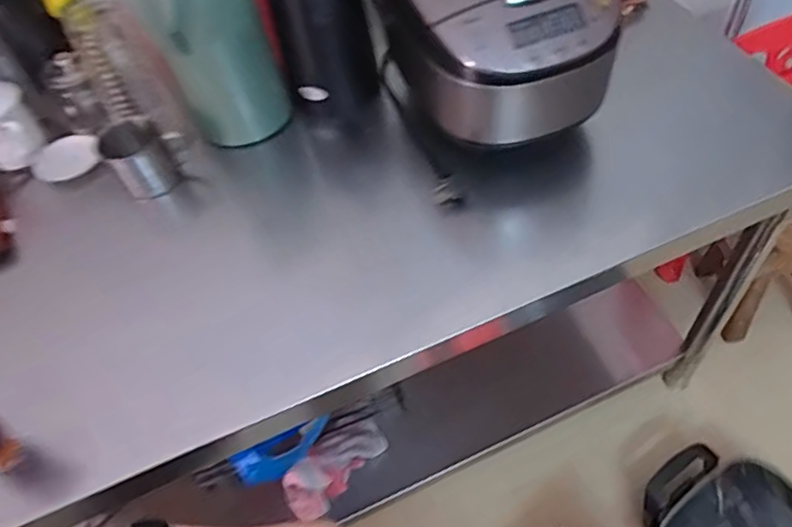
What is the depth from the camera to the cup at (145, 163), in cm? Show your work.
Edge pixels: (113, 123), (167, 195)
True size across the view ≈ 12.3 cm
Size in pixels = √((167 − 113)² + (195 − 123)²) = 90 px
Focal length ≈ 600 px
Depth = focal length × true size ÷ size in pixels = 600 × 12.3 ÷ 90 = 82.0 cm
